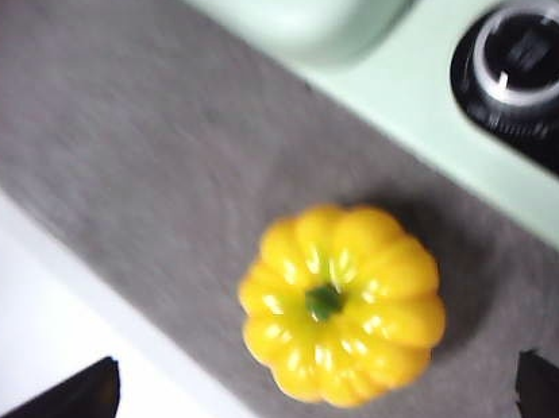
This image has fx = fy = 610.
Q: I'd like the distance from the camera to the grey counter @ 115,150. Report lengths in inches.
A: About 12.9 inches
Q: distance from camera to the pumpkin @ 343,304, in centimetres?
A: About 22.3 centimetres
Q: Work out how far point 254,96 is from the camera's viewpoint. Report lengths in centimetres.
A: About 30.0 centimetres
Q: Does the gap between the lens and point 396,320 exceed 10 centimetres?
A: Yes
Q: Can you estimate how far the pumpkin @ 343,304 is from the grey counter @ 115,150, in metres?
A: About 0.166 metres
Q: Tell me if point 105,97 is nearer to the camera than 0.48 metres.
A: Yes
